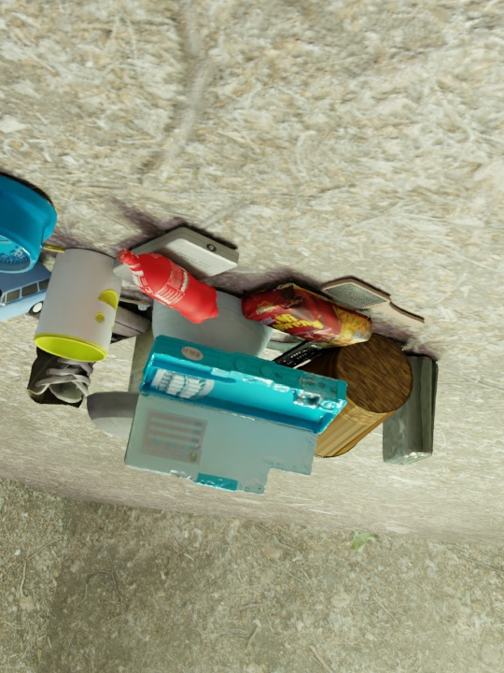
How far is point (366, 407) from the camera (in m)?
1.019
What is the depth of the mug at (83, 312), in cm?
96.1
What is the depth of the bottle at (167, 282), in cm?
87.4
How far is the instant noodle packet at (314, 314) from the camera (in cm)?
96.5
